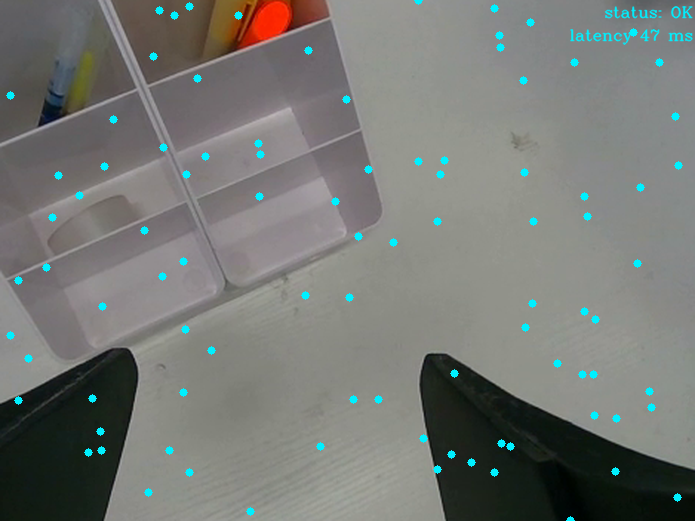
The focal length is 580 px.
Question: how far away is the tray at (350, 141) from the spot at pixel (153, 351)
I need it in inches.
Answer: 7.0 inches

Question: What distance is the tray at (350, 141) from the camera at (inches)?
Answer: 12.1 inches

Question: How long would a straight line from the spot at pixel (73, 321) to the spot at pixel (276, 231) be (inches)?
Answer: 5.4 inches

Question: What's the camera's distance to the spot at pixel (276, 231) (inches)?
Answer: 14.8 inches

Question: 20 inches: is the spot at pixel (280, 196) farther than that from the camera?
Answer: no

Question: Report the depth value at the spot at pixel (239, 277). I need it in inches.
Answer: 14.5 inches

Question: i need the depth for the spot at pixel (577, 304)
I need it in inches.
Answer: 16.6 inches

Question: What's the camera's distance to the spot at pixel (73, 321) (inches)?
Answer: 13.0 inches

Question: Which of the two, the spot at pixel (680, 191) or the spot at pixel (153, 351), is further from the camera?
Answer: the spot at pixel (680, 191)

